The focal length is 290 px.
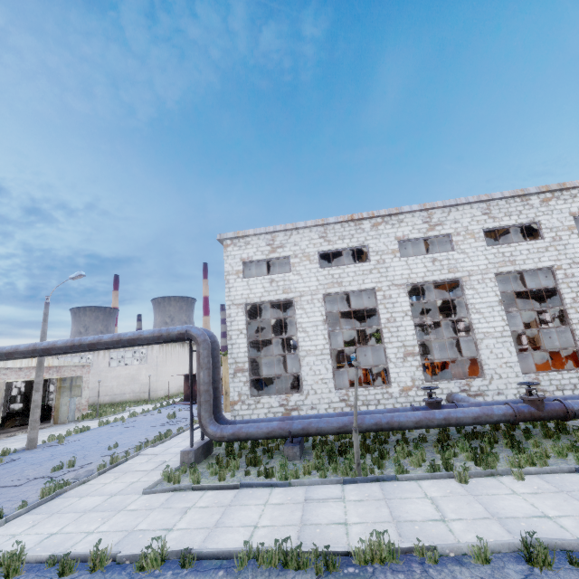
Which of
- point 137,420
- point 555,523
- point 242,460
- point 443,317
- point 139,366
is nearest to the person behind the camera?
point 555,523

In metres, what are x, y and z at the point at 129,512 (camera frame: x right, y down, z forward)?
(-4.25, 5.93, 7.70)

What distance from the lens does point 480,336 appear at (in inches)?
574

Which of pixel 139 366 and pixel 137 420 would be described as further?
pixel 139 366

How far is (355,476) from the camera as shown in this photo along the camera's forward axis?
8422 mm

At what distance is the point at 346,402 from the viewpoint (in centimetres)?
1474

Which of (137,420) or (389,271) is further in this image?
(137,420)

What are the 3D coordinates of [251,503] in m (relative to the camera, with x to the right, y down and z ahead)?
(-1.00, 5.58, 7.55)

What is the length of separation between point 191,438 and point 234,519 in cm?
516

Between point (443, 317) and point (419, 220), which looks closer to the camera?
point (419, 220)

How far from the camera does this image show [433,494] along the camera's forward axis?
7.10m

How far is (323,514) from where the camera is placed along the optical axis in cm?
669

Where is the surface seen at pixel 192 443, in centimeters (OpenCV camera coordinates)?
(-379, 601, 1127)

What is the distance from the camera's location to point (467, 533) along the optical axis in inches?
217

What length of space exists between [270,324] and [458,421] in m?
19.4

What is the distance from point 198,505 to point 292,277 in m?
11.3

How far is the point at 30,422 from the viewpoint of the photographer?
1670 cm

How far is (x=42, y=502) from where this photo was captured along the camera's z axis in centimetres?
875

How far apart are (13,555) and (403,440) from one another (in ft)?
36.3

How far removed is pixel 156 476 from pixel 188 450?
1266 mm

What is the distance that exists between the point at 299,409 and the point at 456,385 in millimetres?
7838

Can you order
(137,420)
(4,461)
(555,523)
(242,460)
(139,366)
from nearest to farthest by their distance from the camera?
(555,523)
(242,460)
(4,461)
(137,420)
(139,366)

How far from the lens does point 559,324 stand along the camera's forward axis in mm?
48031
